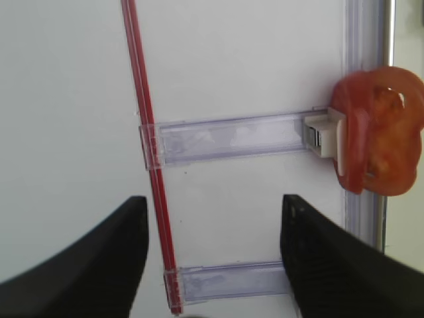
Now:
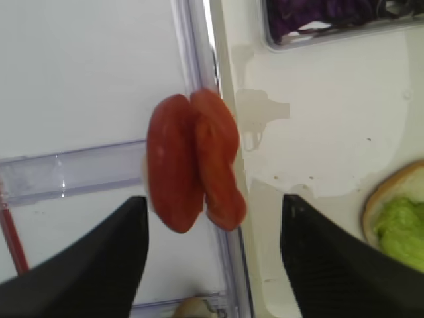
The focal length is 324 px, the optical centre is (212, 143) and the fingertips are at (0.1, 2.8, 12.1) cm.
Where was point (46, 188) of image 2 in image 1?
[200, 152]
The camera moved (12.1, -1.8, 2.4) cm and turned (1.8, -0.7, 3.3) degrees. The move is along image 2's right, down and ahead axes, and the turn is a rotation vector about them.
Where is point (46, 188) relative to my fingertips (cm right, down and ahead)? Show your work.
Match in image 1: (200, 152)
Lens distortion: small
Corrected for the turn = (200, 152) rotated by (-1.8, 0.7, -3.3) degrees = (205, 163)
Parallax in x = 205 - 46 = 159 px
Pixels from centre = 205 - 212 = -7 px
Depth = (focal length × move right - pixels from centre × move ahead) / parallax = (324 × 12.1 - (-7) × 2.4) / 159 = (3920.4 - (-16.8)) / 159 = 3937.2 / 159 = 24.8 cm
Right of the camera = (x - centre x) × depth / focal length = (46 - 212) × 24.8 / 324 = -12.7 cm
Down from the camera = (y - centre y) × depth / focal length = (188 - 143) × 24.8 / 324 = 3.4 cm
Offset = (right, down, depth) - fingertips = (-12.7, 3.4, 24.8) - (0.1, 2.8, 12.1) = (-12.8, 0.6, 12.7) cm
Would closing now pinch that exact spot? no
